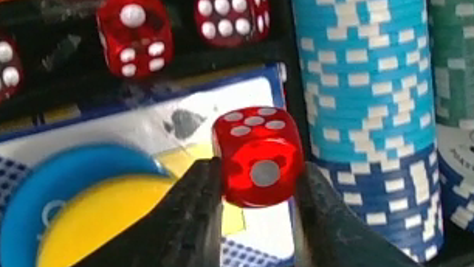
<question>Estimate the red die at (254, 132)'s real width, not how big it looks in the image.
1) 57 mm 2) 31 mm 3) 16 mm 4) 107 mm</question>
<answer>3</answer>
<question>the depth at the red die at (254, 132)?
1) 48 mm 2) 82 mm 3) 140 mm</question>
<answer>3</answer>
